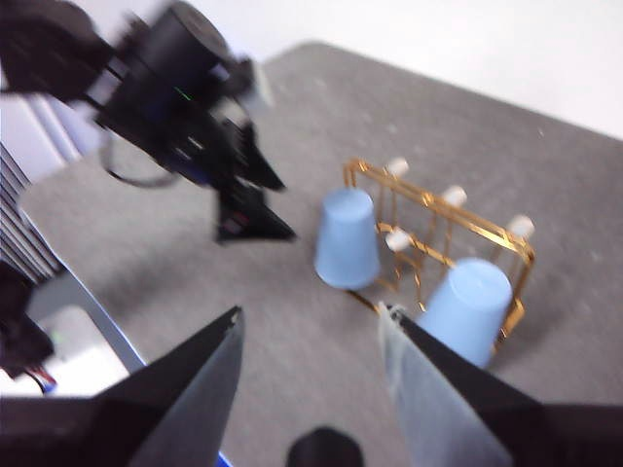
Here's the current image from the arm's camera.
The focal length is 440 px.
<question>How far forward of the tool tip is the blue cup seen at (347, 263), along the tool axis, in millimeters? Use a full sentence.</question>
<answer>Depth-wise, along the approach, the blue cup seen at (347, 263) lies in front of the fingers by 345 mm.</answer>
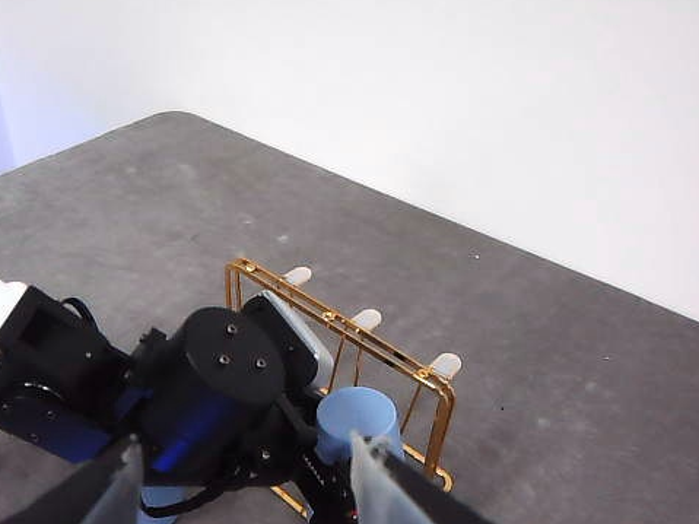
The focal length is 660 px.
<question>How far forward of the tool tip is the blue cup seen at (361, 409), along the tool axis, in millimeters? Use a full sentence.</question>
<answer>Depth-wise, along the approach, the blue cup seen at (361, 409) lies in front of the fingers by 219 mm.</answer>
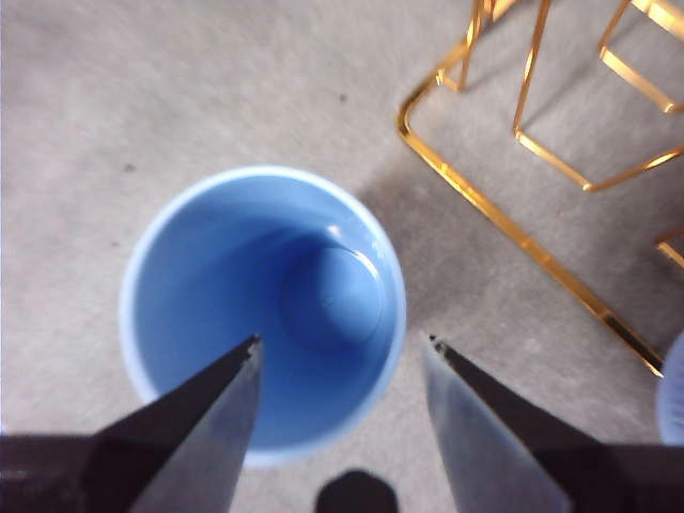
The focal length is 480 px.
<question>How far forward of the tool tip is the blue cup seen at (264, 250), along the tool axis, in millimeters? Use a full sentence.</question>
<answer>Depth-wise, along the approach, the blue cup seen at (264, 250) lies in front of the fingers by 75 mm.</answer>
